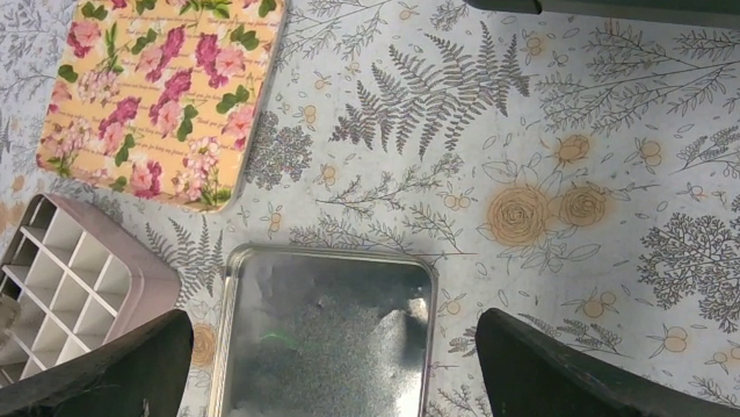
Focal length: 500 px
Quick check: is the pink gridded box at 91,285 to the left of the end effector? Format: JSON
Answer:
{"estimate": true}
Someone wants to drag the metal tray at 326,328 to the pink gridded box at 91,285. Do they drag it right or left in the picture? Format: JSON
Answer:
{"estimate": "left"}
Looking at this image, if the gripper moves 7 cm forward, will the fingertips stop short of the metal tray at 326,328? Format: JSON
Answer:
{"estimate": true}
